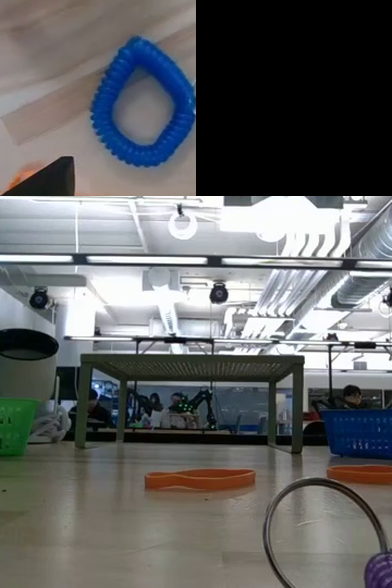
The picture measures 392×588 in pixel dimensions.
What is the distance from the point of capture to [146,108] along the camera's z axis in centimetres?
15.2

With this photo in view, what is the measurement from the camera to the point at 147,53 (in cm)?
13.9

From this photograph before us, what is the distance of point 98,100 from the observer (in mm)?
146

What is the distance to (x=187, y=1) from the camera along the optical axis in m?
0.139

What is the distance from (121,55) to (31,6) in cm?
4.5

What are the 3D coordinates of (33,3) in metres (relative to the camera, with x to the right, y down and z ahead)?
(-0.027, -0.040, 0.146)

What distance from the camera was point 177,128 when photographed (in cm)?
14.4

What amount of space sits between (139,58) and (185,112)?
0.031 meters

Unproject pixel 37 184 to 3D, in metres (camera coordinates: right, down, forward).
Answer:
(-0.015, 0.022, 0.083)

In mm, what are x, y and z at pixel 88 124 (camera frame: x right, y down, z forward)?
(-4, 12, 156)

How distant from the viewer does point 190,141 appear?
0.504 feet

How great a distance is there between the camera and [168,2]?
140 mm

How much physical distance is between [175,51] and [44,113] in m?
0.066

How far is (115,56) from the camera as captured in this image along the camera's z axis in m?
0.142

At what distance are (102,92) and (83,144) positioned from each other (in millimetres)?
30

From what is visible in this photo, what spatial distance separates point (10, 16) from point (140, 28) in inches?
2.23

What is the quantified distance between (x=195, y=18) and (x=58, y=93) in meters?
0.069

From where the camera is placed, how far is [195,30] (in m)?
0.142
